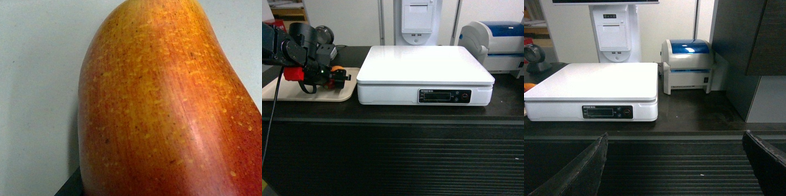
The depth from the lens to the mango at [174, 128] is 2.2 in.
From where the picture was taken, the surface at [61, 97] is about 4.8 in away.
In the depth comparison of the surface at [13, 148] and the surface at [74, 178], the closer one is the surface at [74, 178].
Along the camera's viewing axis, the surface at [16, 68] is 5.3 in out.
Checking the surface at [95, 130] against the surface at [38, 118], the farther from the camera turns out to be the surface at [38, 118].
